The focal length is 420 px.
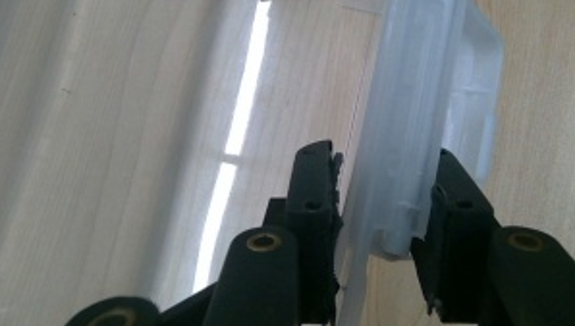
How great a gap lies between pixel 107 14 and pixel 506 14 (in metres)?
0.178

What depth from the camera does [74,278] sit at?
18.6 cm

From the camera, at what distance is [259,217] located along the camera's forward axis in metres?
0.179

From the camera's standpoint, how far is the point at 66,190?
189 mm

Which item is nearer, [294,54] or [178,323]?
[178,323]

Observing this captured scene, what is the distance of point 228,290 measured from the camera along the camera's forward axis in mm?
59

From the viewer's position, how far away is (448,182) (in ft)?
0.250

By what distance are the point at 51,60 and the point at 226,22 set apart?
8.0 cm

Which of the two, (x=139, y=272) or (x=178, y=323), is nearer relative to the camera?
(x=178, y=323)

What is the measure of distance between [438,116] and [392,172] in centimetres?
1.3

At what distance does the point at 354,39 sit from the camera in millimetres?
181

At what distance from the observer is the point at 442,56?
7.1 cm

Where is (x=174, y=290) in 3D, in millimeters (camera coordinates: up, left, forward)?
(-53, 46, 181)

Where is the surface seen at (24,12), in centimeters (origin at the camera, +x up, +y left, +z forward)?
(6.8, 11.8, 19.8)

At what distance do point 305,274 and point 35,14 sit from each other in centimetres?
19.0

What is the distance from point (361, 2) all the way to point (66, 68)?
0.439 ft

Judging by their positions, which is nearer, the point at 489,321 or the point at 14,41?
the point at 489,321

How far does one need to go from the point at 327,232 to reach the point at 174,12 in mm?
153

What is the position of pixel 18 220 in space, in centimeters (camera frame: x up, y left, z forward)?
(-2.5, 11.4, 19.0)

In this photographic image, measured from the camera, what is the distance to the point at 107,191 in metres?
0.187

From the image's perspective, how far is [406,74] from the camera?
2.84 inches
